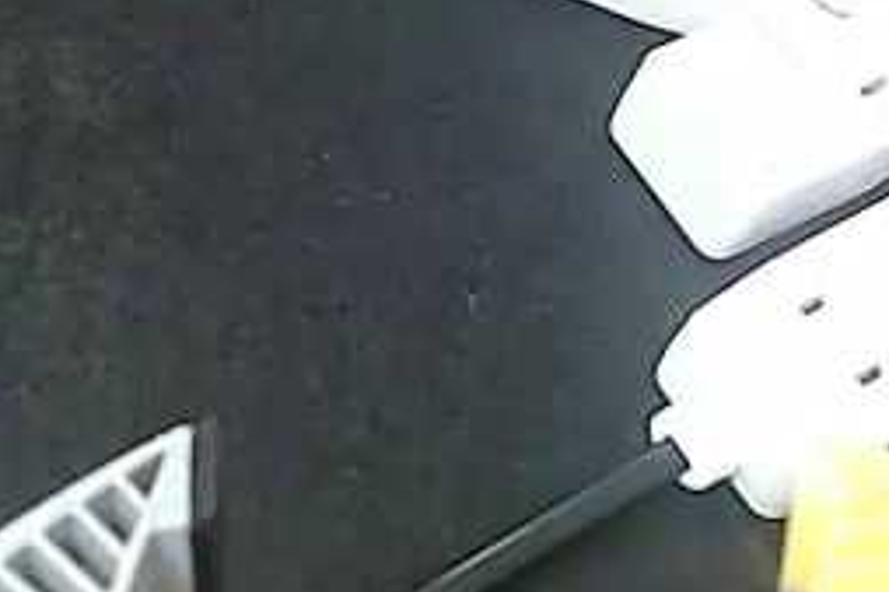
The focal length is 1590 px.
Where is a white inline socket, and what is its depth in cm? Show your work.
Position in the image: (761, 120)
Opposite edges: (736, 0), (868, 186)
Size in the image = sqrt((868 - 736)^2 + (186 - 0)^2) = 228 px
Actual size: about 3.4 cm
Depth = focal length * actual size / size in the image = 1590 * 3.4 / 228 = 23.7 cm
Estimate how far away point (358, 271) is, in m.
0.23
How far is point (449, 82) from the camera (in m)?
0.25
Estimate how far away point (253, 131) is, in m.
0.24
